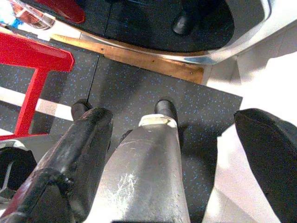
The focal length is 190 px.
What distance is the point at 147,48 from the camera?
56.7 cm

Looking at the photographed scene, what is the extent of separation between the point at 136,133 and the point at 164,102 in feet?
1.268

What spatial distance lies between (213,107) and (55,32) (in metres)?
0.621

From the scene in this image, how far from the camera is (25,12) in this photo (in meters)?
0.672

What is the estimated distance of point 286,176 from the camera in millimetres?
65

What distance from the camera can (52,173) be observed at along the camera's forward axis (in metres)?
0.054

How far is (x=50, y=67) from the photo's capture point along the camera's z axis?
21.42 inches

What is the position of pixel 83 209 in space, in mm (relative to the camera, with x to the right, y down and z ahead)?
(-23, 35, 65)

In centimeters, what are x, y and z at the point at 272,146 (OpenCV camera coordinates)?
(4.7, 1.4, 7.1)

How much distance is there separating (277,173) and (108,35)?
1.946ft

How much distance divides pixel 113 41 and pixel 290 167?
60.2cm

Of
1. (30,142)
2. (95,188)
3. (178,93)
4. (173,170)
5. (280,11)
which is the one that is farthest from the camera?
(178,93)

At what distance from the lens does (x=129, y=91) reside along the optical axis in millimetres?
620

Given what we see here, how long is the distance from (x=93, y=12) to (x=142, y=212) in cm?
60.8

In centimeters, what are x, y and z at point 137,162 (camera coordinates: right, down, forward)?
(-0.8, 4.1, 14.9)

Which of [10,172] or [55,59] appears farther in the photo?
[55,59]

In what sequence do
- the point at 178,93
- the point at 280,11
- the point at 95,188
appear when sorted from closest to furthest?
the point at 95,188
the point at 280,11
the point at 178,93

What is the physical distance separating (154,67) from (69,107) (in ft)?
1.059

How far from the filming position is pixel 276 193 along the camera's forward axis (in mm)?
72

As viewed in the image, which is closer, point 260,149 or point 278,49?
point 260,149

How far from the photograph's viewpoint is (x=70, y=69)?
0.628 meters

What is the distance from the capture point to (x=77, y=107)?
61.1 centimetres

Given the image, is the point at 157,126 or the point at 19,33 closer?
the point at 157,126
